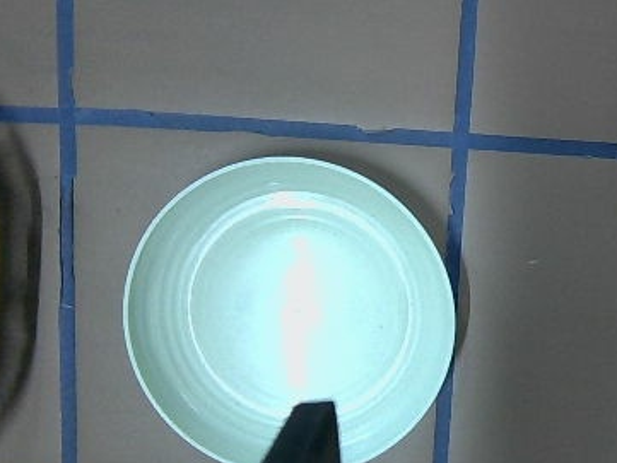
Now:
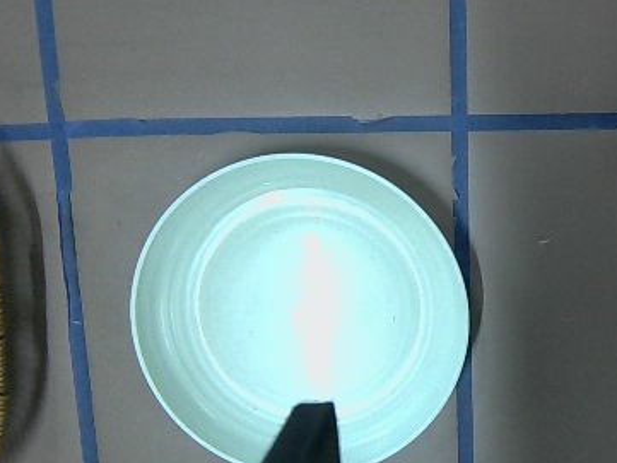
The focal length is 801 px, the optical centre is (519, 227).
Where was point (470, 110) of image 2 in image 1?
[472, 129]
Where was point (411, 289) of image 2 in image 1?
[400, 298]
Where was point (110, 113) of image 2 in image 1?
[120, 104]
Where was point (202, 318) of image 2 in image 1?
[193, 311]
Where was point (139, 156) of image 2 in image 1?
[145, 148]
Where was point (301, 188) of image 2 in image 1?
[302, 192]
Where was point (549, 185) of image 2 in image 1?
[543, 208]
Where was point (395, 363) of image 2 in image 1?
[379, 369]
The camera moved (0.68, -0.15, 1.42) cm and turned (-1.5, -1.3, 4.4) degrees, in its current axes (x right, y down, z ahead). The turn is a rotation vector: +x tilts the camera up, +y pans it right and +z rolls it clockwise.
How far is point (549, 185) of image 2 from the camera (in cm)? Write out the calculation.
In image 1: (543, 208)
Lens distortion: small
Without the rotation = (543, 208) rotated by (1.5, 1.3, -4.4) degrees = (559, 185)
Shift in x = 559 - 549 = 10 px
Pixels from centre = 559 - 519 = 40 px
Depth = (focal length * move right - pixels from centre * move ahead) / shift = (801 * 0.68 - 40 * 1.42) / 10 = (544.68 - 56.8) / 10 = 487.88 / 10 = 48.8 cm
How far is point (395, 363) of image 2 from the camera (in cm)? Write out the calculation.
In image 1: (379, 369)
Lens distortion: small
Without the rotation = (379, 369) rotated by (1.5, 1.3, -4.4) degrees = (409, 357)
Shift in x = 409 - 395 = 14 px
Pixels from centre = 409 - 519 = -110 px
Depth = (focal length * move right - pixels from centre * move ahead) / shift = (801 * 0.68 - (-110) * 1.42) / 14 = (544.68 - (-156.2)) / 14 = 700.88 / 14 = 50.1 cm
